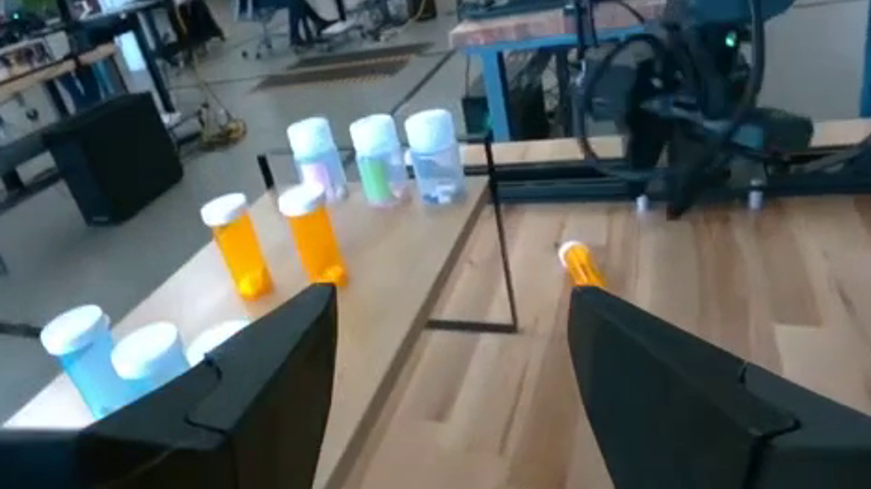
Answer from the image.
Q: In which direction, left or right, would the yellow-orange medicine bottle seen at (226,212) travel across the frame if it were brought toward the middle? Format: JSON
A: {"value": "right"}
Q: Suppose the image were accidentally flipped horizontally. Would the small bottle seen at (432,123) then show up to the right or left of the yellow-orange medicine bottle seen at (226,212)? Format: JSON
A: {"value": "left"}
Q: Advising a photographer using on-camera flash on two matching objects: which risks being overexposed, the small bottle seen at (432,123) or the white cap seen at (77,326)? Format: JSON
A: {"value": "the white cap"}
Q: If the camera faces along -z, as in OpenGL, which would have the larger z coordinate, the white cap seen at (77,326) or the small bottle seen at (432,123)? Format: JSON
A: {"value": "the white cap"}
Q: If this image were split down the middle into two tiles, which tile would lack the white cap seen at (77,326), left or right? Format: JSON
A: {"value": "right"}
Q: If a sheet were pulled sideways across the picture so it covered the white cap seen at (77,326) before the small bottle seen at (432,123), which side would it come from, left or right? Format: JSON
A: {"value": "left"}
